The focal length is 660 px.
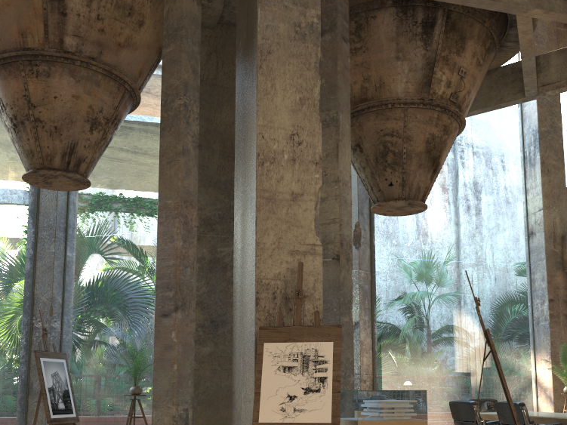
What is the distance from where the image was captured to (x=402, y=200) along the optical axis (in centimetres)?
938

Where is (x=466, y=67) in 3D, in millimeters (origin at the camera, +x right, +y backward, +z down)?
(2523, -9407, -1978)

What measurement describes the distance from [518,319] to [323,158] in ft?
162

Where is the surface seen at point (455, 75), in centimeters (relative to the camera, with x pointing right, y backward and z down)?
(236, -933, -185)

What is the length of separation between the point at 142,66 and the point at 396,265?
1789 inches

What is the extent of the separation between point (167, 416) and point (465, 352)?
50.9 metres

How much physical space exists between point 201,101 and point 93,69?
2.00m

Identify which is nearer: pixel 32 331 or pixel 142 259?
pixel 32 331

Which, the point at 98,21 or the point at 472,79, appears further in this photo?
the point at 472,79

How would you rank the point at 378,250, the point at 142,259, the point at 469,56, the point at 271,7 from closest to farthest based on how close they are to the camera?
the point at 271,7
the point at 469,56
the point at 142,259
the point at 378,250

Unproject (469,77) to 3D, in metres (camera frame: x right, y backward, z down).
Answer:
(2.60, -9.52, -1.87)

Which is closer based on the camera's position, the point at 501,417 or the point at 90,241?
the point at 501,417

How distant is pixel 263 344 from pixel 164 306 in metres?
2.02

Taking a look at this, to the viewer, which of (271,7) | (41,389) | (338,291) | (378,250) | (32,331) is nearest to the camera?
(271,7)

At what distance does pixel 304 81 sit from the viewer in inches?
254

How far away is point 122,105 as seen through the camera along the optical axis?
347 inches

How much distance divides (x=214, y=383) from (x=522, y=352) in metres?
46.3

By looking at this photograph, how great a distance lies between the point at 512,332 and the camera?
5159cm

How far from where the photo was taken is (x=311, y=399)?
507cm

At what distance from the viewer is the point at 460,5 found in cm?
909

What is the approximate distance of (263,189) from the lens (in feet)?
19.9

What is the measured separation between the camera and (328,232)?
7767 millimetres

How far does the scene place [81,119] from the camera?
8344 millimetres
